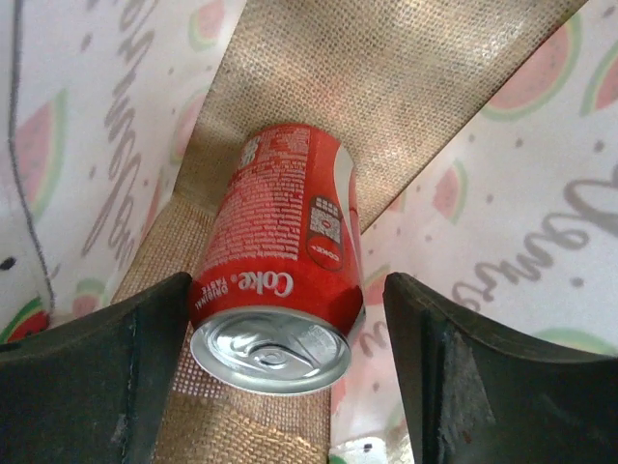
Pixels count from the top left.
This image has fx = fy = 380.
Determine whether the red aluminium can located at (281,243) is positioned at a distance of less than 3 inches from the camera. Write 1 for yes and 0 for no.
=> 0
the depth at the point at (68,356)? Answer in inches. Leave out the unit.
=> 2.8
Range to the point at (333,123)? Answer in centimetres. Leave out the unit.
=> 19.1
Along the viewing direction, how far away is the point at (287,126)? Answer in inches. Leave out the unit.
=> 7.3
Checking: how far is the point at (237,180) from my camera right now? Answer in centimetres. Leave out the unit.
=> 16.7
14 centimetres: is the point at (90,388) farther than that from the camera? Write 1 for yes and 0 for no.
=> 0
